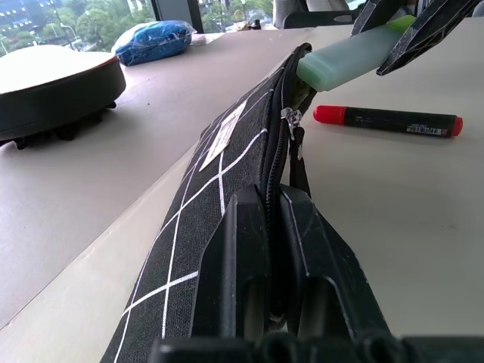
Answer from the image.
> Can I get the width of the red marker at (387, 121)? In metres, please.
0.018 metres.
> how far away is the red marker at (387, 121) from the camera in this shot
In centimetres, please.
25.8 centimetres.
